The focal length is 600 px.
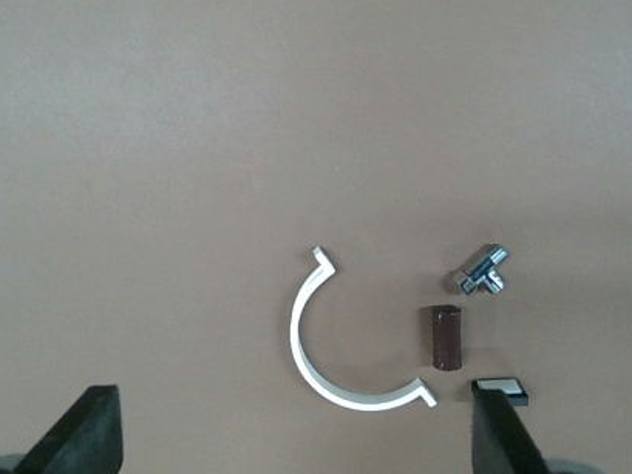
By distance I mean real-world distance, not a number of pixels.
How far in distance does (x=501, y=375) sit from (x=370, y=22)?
0.390 m

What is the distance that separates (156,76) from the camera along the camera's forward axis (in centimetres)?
58.8

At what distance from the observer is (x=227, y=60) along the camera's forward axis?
0.585m

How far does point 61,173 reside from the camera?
0.603 meters

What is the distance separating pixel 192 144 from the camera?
1.962ft

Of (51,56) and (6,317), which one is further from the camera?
(6,317)

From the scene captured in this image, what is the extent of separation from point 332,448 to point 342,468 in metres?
0.025

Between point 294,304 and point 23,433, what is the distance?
314 millimetres

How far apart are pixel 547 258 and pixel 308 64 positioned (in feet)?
1.038

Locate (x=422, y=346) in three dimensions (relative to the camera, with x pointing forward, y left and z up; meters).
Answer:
(0.630, -0.111, -0.114)

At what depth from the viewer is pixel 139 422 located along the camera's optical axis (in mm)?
644

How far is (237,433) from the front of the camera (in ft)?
2.117

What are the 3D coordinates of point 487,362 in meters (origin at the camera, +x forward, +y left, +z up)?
(0.633, -0.180, -0.131)

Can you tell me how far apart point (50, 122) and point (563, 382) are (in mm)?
592

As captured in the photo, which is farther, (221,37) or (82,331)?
(82,331)

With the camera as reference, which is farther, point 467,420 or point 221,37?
point 467,420

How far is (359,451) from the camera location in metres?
0.648

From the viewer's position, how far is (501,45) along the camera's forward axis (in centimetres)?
58.2

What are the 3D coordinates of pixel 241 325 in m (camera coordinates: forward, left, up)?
(0.627, 0.076, -0.090)

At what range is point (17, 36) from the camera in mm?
582

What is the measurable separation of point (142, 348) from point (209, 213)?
15.7 centimetres
